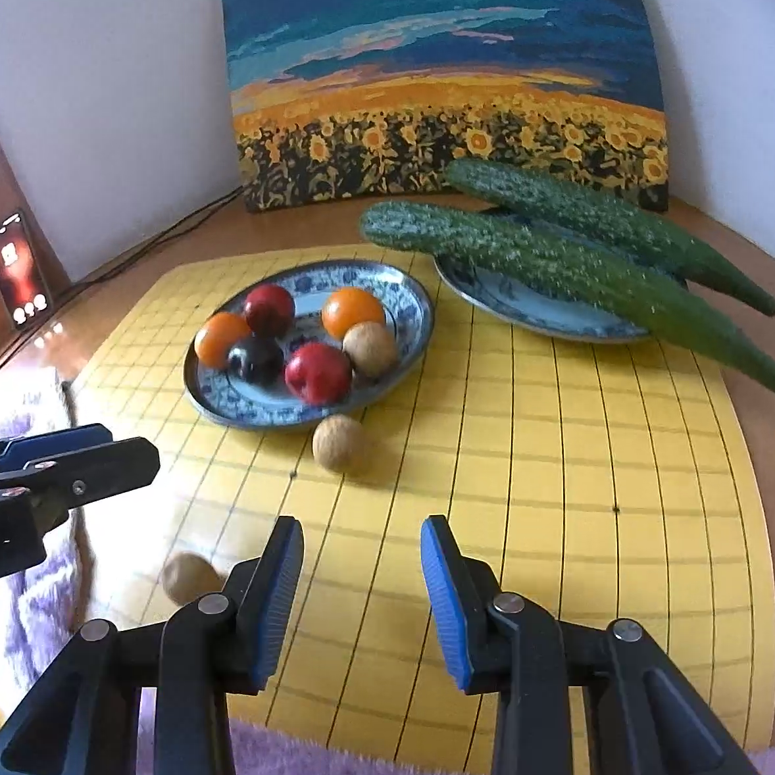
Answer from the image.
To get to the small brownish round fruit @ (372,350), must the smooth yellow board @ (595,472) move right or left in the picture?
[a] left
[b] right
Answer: a
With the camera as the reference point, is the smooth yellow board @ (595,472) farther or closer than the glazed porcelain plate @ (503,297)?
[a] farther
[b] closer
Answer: b
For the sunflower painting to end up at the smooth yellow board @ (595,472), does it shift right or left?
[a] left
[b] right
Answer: b
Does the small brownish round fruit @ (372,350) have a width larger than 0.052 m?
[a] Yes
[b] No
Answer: b
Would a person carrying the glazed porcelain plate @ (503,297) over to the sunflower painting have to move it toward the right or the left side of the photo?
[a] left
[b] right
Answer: a
